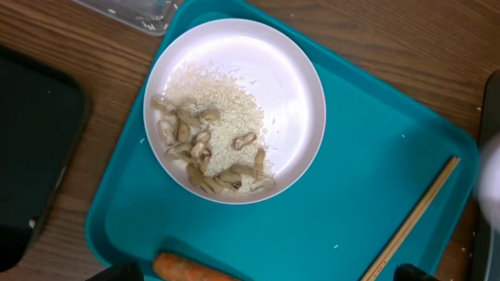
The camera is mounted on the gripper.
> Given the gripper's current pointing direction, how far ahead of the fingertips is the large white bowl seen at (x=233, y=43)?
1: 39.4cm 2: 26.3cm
2
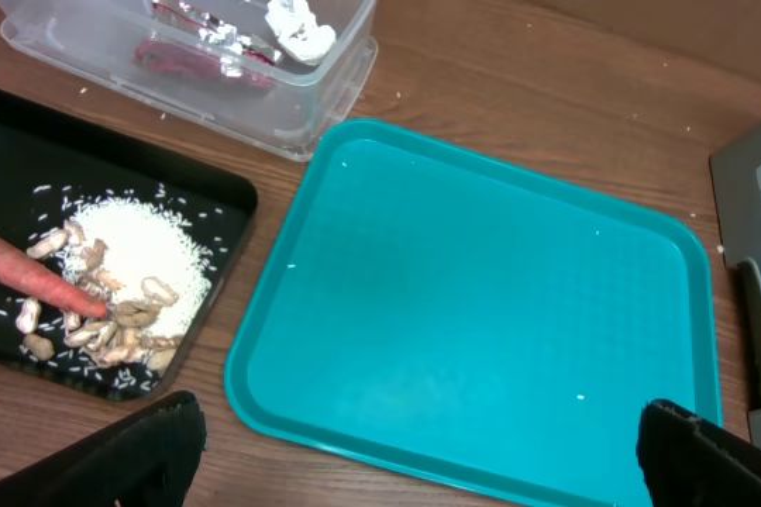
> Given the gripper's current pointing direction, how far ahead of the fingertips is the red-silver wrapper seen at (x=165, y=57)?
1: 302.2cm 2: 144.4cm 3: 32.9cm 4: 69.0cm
3
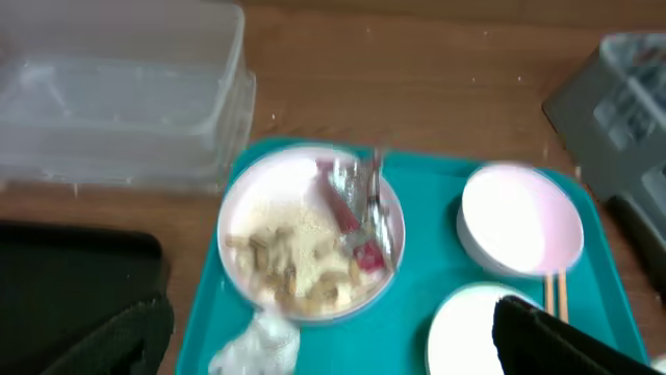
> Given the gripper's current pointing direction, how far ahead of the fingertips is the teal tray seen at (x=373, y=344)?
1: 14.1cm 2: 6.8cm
1
